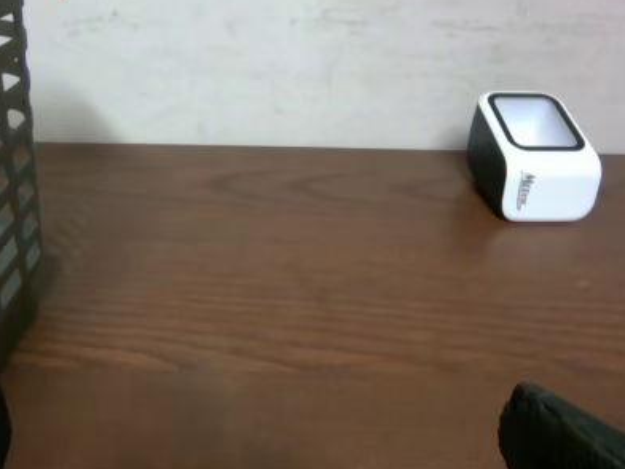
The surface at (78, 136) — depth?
0.580 metres.
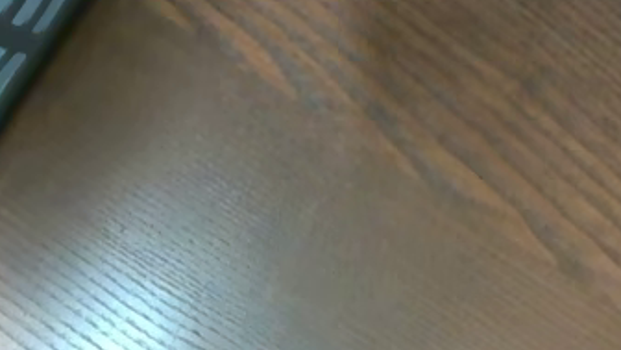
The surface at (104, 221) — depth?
0.301 metres.
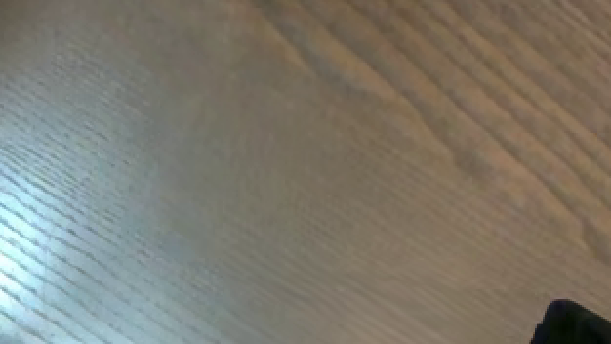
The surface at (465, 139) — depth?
0.329 metres.
